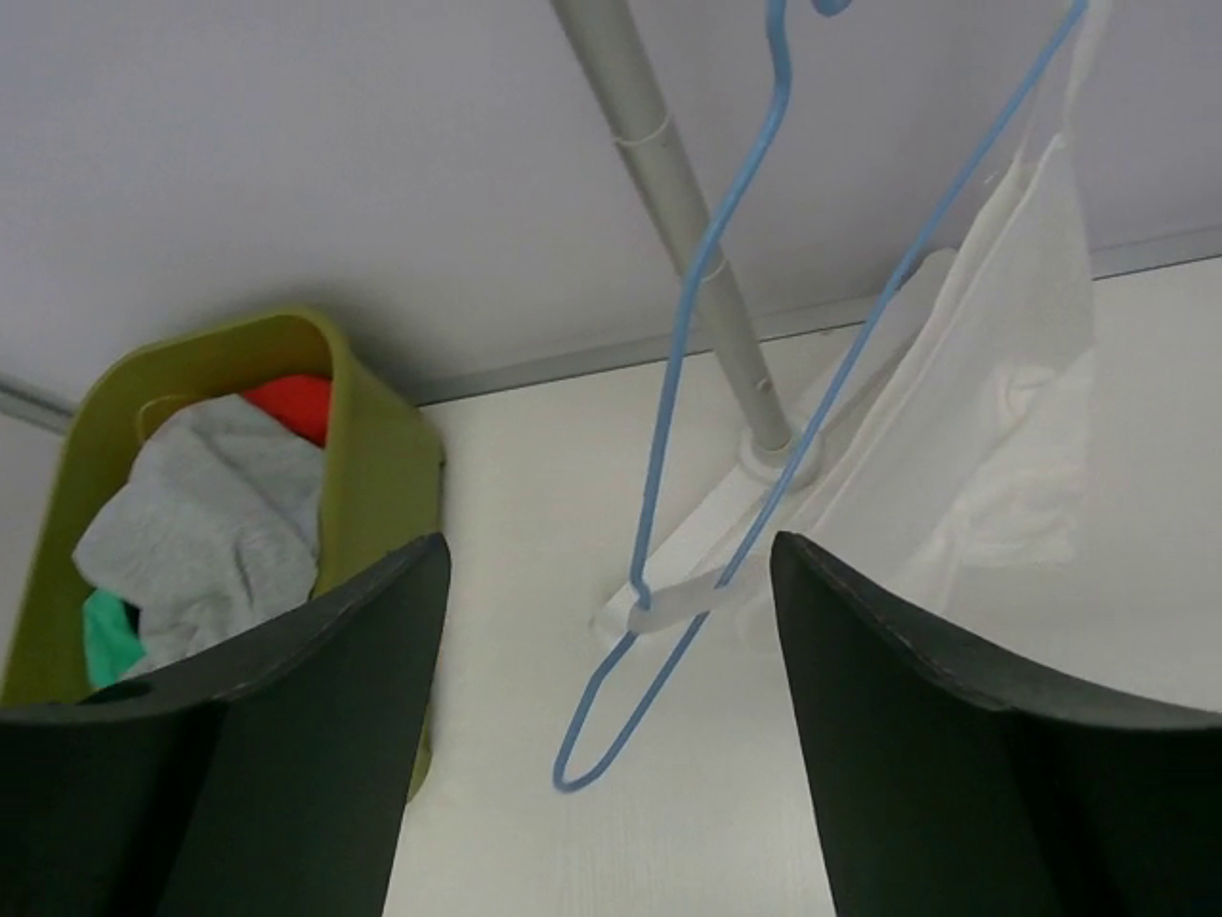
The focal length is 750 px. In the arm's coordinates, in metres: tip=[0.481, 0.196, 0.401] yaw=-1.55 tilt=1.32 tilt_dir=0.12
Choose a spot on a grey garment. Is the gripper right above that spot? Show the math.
Grey garment: pixel (205, 539)
Where the gripper would land: (825, 721)
Error right in the image ≈ -0.318 m
Error up in the image ≈ 0.094 m
Image right, in the arm's axes = (cos(yaw), sin(yaw)) = (cos(-1.55), sin(-1.55)) = (0.021, -1.000)
Image up, in the arm's axes = (-sin(yaw), cos(yaw)) = (1.000, 0.021)
Move = error right * image right + error up * image up = -0.318 * (0.021, -1.000) + 0.094 * (1.000, 0.021) = (0.087, 0.320) m
New position = tip + move = (0.481, 0.196) + (0.087, 0.320) = (0.568, 0.516) m
Length of the move = sqrt(0.087^2 + 0.320^2) = 0.332 m
Lined up (within 0.02 m)? 0.332 >= 0.02, so no
